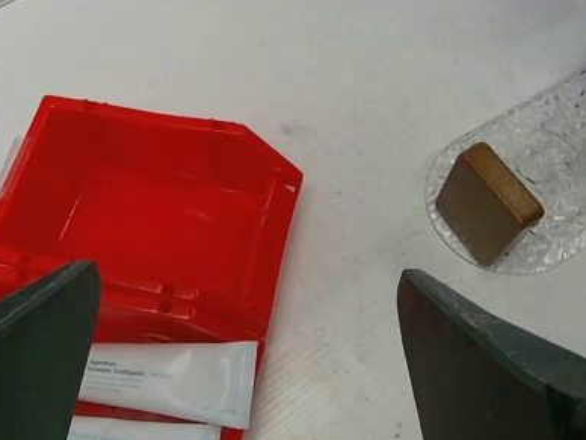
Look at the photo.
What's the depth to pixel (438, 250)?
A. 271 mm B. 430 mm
B. 430 mm
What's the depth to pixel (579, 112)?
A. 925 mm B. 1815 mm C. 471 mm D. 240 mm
C. 471 mm
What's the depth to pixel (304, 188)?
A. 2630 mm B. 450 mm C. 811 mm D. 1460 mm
B. 450 mm
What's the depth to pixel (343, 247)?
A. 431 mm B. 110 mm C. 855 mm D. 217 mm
A. 431 mm
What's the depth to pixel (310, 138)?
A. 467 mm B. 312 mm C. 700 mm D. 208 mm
A. 467 mm
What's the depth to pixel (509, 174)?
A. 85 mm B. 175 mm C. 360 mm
C. 360 mm
